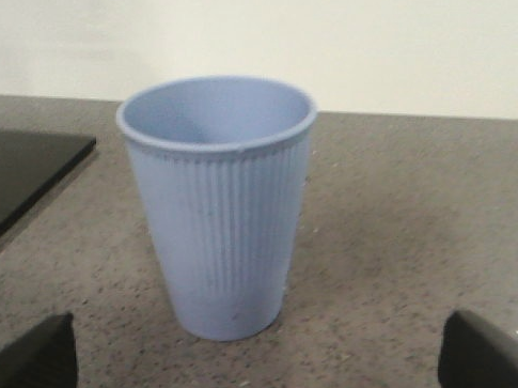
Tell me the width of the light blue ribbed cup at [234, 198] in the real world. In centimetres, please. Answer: Around 7.0 centimetres
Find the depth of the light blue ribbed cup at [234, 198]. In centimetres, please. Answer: Around 20.3 centimetres
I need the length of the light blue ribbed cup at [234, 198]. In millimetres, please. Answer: Around 122 millimetres
